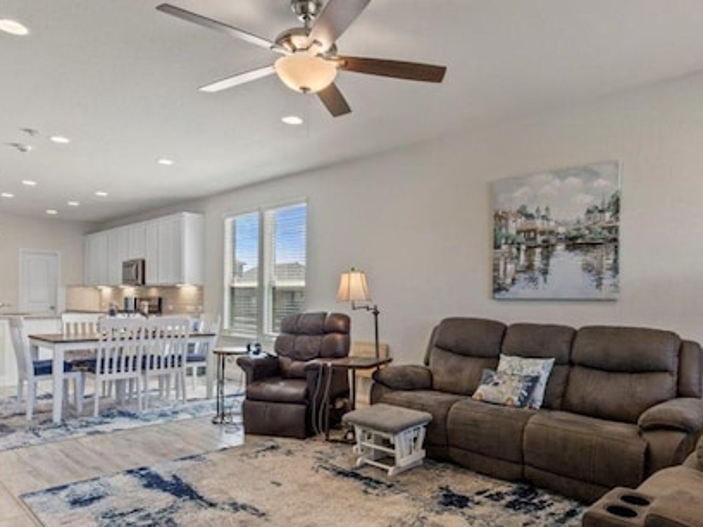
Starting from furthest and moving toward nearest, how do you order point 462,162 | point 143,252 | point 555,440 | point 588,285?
point 143,252
point 462,162
point 588,285
point 555,440

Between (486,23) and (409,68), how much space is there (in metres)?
0.65

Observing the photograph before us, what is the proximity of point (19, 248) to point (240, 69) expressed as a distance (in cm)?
855

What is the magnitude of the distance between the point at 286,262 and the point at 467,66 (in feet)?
12.2

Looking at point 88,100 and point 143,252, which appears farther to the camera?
point 143,252

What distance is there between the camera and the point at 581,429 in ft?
9.69

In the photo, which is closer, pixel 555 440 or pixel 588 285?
pixel 555 440

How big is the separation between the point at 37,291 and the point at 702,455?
36.0ft

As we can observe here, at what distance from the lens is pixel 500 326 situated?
13.4ft

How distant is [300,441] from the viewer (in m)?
4.17

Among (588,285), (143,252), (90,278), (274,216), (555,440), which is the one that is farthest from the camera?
(90,278)

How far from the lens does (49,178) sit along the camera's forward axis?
6.61 m

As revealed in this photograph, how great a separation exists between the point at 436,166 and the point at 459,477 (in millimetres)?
2777

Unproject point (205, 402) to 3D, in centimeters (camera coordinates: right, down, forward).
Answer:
(-164, 157, 578)

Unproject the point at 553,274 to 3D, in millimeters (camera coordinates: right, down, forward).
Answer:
(1575, 91, 3966)

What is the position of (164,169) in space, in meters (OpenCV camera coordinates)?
(-2.17, -1.08, 6.09)

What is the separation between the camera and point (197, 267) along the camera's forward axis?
7.79 metres

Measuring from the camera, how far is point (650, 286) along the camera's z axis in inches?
139

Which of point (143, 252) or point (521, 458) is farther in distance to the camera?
point (143, 252)

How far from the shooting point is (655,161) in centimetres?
354

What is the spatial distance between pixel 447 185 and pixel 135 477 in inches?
135

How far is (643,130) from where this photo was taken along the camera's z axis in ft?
11.8

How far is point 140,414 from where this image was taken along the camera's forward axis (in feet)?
16.8
